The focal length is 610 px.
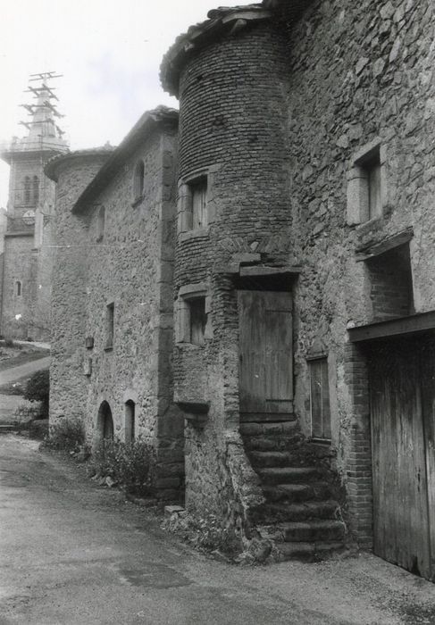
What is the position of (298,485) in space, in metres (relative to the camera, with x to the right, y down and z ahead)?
(0.99, 2.11, 7.43)

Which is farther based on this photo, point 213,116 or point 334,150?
point 213,116

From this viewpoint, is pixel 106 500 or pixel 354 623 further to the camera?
pixel 106 500

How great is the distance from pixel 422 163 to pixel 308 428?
3.86 m

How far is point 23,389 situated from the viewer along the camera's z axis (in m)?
24.7

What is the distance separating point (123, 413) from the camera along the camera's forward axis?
41.6 feet

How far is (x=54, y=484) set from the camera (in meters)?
11.8

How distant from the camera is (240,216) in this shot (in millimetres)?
8703

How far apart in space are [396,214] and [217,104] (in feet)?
12.7

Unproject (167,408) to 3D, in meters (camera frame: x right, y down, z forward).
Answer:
(-0.88, 1.68, 10.65)

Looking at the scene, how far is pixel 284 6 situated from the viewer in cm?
863

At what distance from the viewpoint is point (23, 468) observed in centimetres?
1327

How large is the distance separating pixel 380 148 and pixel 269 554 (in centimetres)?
458

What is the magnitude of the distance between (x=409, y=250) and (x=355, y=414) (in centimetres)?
198

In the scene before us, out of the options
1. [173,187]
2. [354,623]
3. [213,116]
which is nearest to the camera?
[354,623]

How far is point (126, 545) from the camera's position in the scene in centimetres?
743

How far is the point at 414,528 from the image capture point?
6.09 meters

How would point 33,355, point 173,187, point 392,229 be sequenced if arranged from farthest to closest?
point 33,355 → point 173,187 → point 392,229

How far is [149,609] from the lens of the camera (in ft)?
16.9

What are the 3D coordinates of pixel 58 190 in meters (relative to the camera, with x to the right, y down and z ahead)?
(-4.75, -3.64, 18.16)

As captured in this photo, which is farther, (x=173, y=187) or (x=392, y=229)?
(x=173, y=187)

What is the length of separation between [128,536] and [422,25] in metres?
6.89

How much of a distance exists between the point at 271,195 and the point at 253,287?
4.45ft
